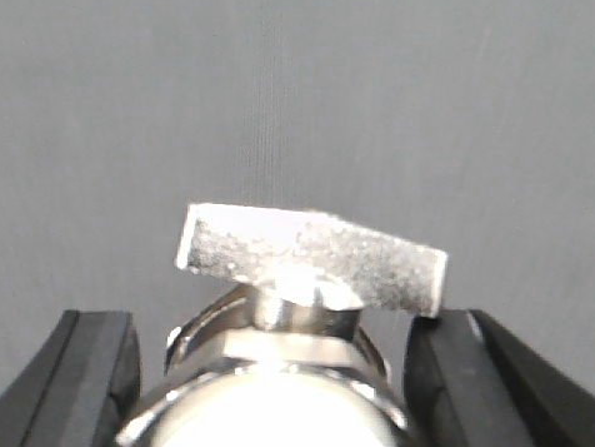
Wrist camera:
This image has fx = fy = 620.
How far does the camera sit from the belt @ column 246, row 55?
Approx. 0.429 metres.
How far does the camera sit from the surface at column 480, row 273?
Approx. 0.358 metres.
How far does the camera sit from the surface at column 430, row 242?
Approx. 0.364 metres.
How far does the camera sit from the surface at column 36, row 172?
Approx. 0.376 metres.
